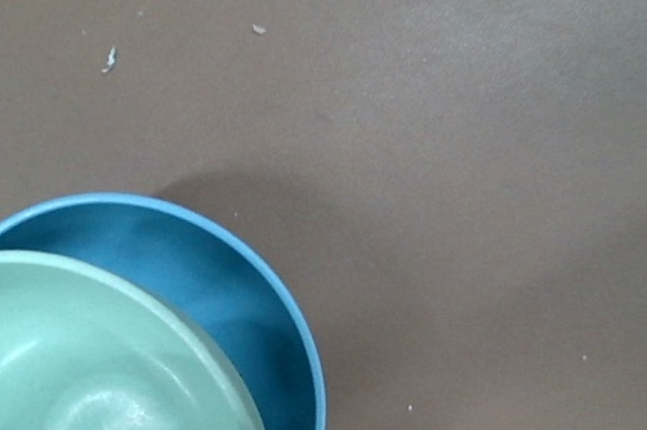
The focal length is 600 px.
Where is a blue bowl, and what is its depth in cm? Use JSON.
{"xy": [151, 241], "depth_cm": 20.7}
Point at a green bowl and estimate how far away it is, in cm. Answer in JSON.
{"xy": [19, 407], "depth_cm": 18.7}
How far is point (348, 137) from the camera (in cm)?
22.3
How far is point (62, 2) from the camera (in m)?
0.22
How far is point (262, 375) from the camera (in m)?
0.21
